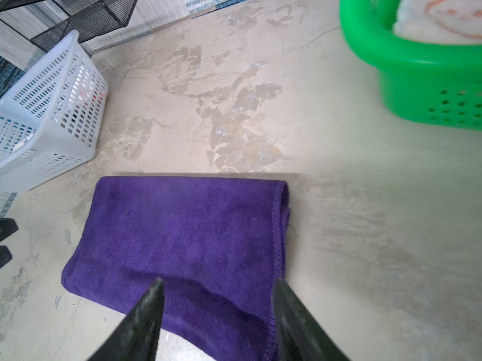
- How much more must the gripper move forward for its fingers to be level with the deep purple terry towel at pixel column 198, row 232 in cm? Just the number.
= 11.2
- Am I, at my fingertips, closer than 7cm to the perforated green plastic basket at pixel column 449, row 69? Reply YES or NO.
= NO
- Which way is the deep purple terry towel from the gripper, left or right?
= left
